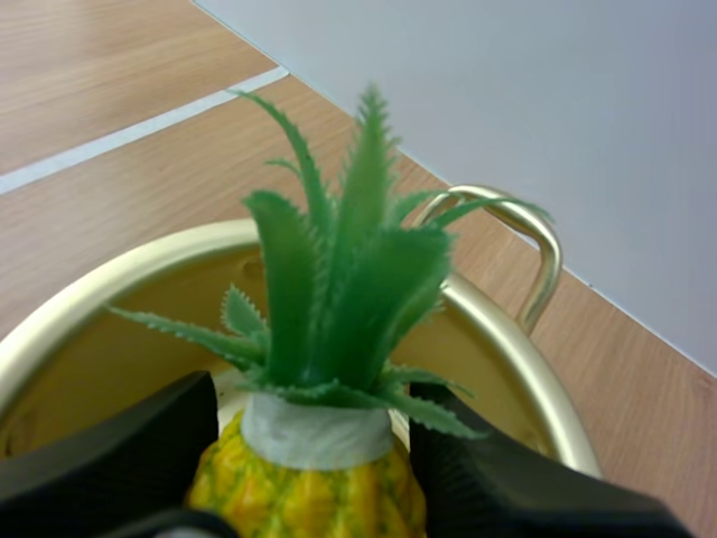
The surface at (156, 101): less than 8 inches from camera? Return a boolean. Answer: False
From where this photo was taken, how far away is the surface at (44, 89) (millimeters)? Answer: 264 millimeters
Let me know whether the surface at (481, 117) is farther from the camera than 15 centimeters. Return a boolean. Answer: True
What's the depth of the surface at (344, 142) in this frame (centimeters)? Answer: 29.2 centimeters
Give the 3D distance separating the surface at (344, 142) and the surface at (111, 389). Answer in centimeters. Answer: 21.1 centimeters
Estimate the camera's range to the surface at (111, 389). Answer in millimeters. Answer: 135 millimeters
